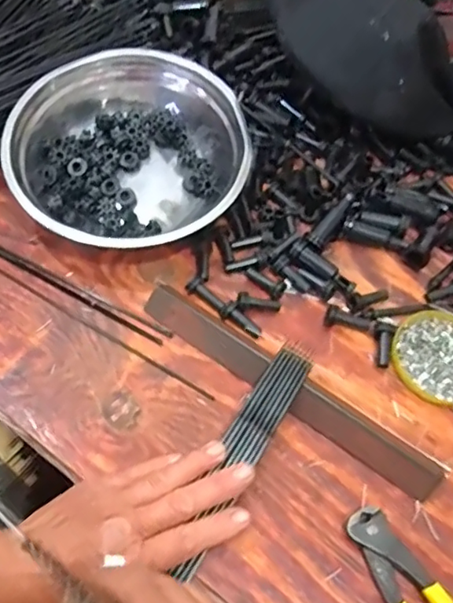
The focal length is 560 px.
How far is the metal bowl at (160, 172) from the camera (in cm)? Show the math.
Opposite edges: (0, 150), (253, 150)
Actual size ≈ 23.8 cm
Size in pixels = 253 - 0 = 253 px
Depth = focal length · actual size / size in pixels = 560 · 23.8 / 253 = 52.7 cm
